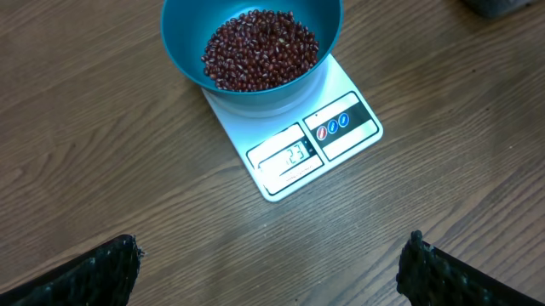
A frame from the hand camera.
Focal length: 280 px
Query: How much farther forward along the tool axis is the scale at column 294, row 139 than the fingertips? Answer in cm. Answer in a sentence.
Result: In the gripper's forward direction, the gap from the tips to the scale at column 294, row 139 measures 21.1 cm.
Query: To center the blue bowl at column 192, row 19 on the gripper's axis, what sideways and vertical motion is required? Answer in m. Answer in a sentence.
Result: To center the blue bowl at column 192, row 19 on the tool axis, the gripper moves 0.087 m to the left and 0.072 m up.
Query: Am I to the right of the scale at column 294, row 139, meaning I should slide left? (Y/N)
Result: N
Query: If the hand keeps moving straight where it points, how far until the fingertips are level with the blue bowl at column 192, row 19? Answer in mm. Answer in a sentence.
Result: For the fingertips to be even with the blue bowl at column 192, row 19, the arm must advance 255 mm.
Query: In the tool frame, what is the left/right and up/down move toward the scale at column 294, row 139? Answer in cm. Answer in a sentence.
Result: Aligning the claw with the scale at column 294, row 139 in the gripper's own frame takes 2.3 cm to the right and 4.8 cm down.
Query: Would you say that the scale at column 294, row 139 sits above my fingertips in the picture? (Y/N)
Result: Y.
